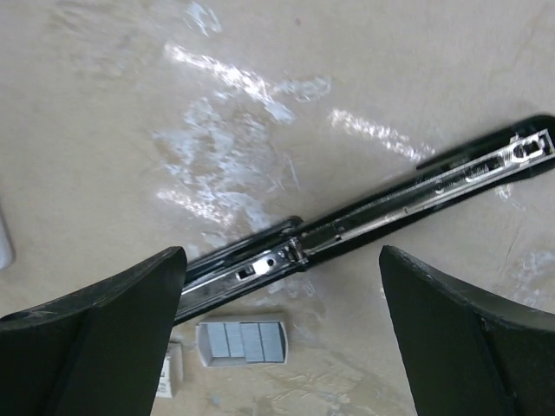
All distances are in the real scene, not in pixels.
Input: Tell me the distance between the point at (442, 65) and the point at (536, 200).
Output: 4 inches
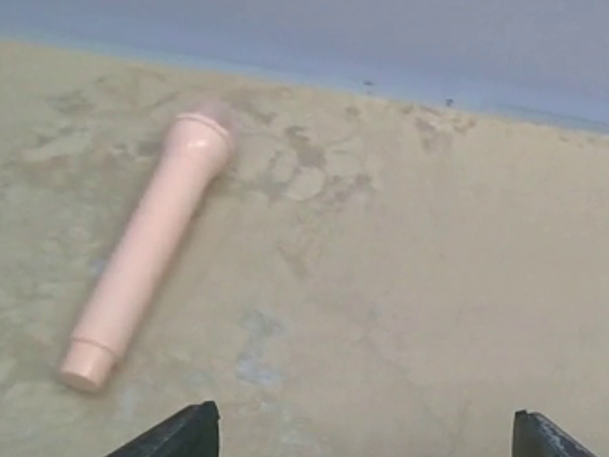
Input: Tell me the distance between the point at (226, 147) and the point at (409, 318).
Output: 7 inches
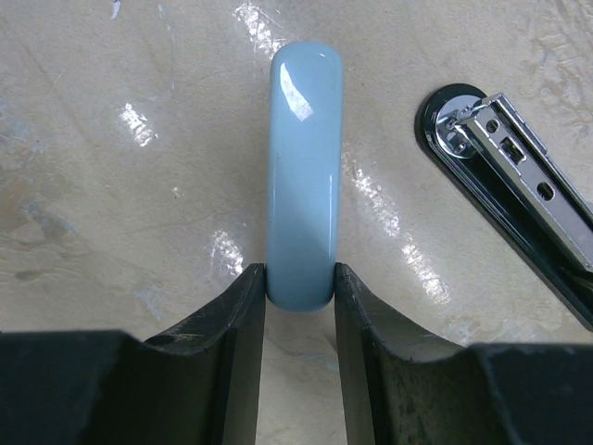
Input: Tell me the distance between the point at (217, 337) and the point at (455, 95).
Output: 6 inches
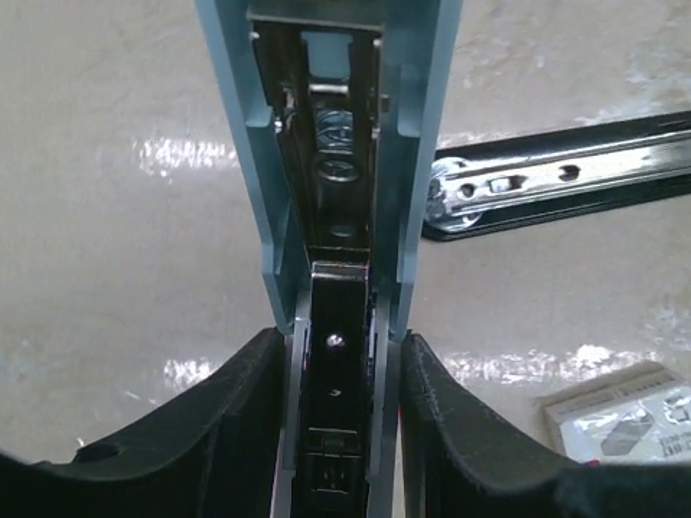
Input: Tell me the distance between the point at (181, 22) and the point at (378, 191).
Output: 7 inches
